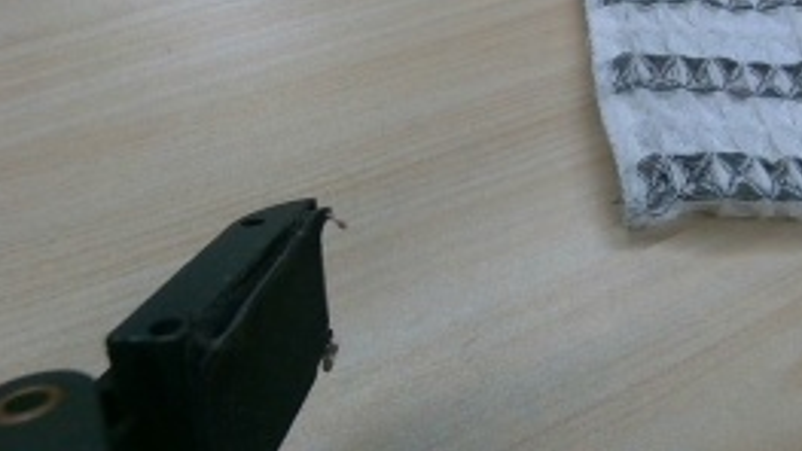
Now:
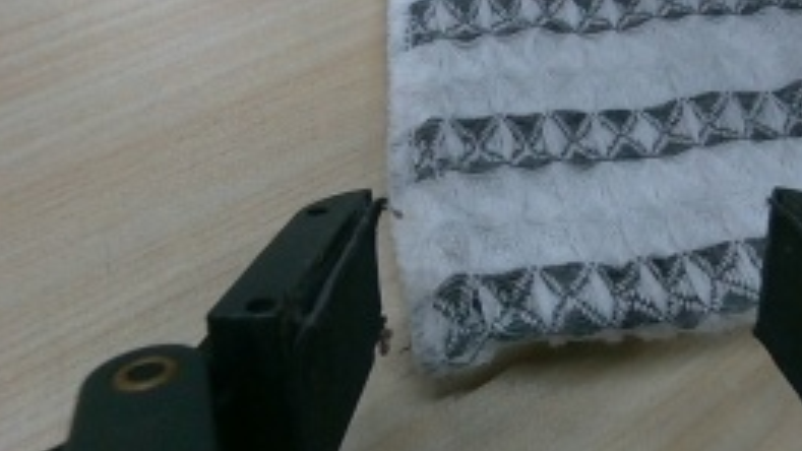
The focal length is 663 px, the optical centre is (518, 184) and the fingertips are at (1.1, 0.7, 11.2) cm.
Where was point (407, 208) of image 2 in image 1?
[611, 109]
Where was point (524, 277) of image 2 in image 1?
[704, 159]
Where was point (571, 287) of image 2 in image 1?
[739, 169]
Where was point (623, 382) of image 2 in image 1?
[772, 247]
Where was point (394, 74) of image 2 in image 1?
[593, 22]
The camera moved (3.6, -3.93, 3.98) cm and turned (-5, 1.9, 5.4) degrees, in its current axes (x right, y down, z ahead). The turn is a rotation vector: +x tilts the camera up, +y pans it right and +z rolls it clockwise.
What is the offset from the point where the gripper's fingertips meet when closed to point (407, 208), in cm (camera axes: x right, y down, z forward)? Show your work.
Same point in image 1: (611, 109)
Lens distortion: small
Without the rotation = (611, 109) rotated by (5, -1.9, -5.4) degrees = (580, 43)
Parallax in x = 580 - 407 = 173 px
Pixels from centre = 580 - 518 = 62 px
Depth = (focal length · move right - pixels from centre · move ahead) / parallax = (663 · 3.6 - 62 · 3.98) / 173 = (2386.8 - 246.76) / 173 = 2140.04 / 173 = 12.4 cm
Right of the camera = (x - centre x) · depth / focal length = (407 - 518) · 12.4 / 663 = -2.1 cm
Down from the camera = (y - centre y) · depth / focal length = (208 - 184) · 12.4 / 663 = 0.4 cm
From the fingertips = (right, down, depth) - fingertips = (-2.1, 0.4, 12.4) - (1.1, 0.7, 11.2) = (-3.2, -0.3, 1.2) cm
Between the fingers? maybe
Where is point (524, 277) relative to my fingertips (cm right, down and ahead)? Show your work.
Same point in image 1: (704, 159)
Lens distortion: small
Without the rotation = (704, 159) rotated by (5, -1.9, -5.4) degrees = (676, 85)
Parallax in y = 85 - 277 = -192 px
Pixels from centre = 85 - 184 = -99 px
Depth = (focal length · move down - pixels from centre · move ahead) / parallax = (663 · (-3.93) - (-99) · 3.98) / (-192) = (-2605.59 - (-394.02)) / (-192) = -2211.57 / (-192) = 11.5 cm
Right of the camera = (x - centre x) · depth / focal length = (524 - 518) · 11.5 / 663 = 0.1 cm
Down from the camera = (y - centre y) · depth / focal length = (277 - 184) · 11.5 / 663 = 1.6 cm
From the fingertips = (right, down, depth) - fingertips = (0.1, 1.6, 11.5) - (1.1, 0.7, 11.2) = (-1.0, 0.9, 0.3) cm
Between the fingers? maybe
